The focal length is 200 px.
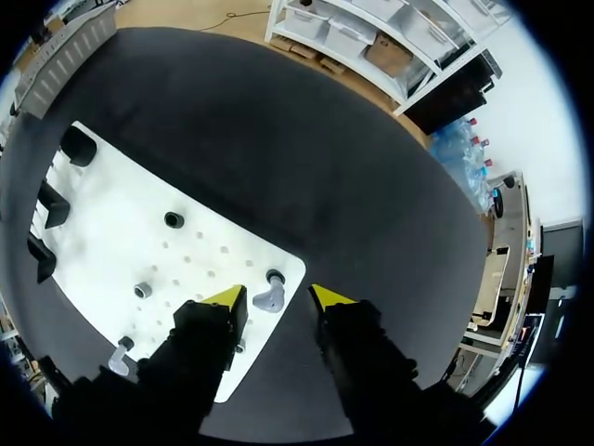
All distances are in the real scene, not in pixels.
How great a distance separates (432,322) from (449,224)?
0.432 feet

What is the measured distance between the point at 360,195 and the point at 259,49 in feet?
0.648

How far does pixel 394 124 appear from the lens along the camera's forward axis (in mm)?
187

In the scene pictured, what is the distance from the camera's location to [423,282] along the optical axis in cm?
17.1

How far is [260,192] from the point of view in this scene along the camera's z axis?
0.474ft

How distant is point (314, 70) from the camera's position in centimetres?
17.4

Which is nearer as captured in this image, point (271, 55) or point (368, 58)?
point (271, 55)

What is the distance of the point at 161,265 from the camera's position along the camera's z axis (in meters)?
0.118

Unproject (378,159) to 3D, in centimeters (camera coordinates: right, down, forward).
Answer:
(9.2, -5.7, 17.2)

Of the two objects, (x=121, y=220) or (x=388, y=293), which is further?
(x=388, y=293)

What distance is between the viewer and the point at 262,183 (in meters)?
0.145

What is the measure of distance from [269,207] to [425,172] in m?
0.192

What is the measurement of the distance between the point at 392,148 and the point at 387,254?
111 millimetres

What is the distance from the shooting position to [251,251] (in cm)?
13.3

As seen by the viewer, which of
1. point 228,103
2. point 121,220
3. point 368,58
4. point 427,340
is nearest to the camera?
point 121,220

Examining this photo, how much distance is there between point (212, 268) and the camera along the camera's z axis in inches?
4.97

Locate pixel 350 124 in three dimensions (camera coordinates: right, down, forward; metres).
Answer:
(0.064, -0.091, 0.170)
